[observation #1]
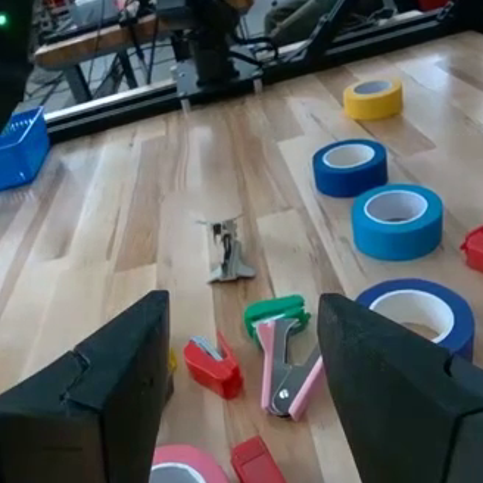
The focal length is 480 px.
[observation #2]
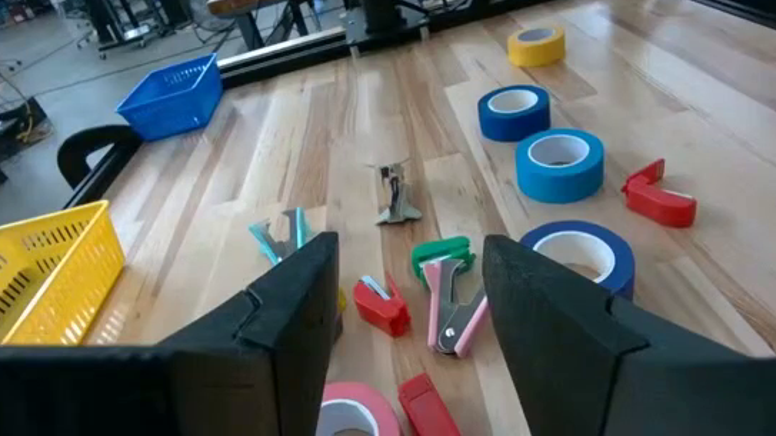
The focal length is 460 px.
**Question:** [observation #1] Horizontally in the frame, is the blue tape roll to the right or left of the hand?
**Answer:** right

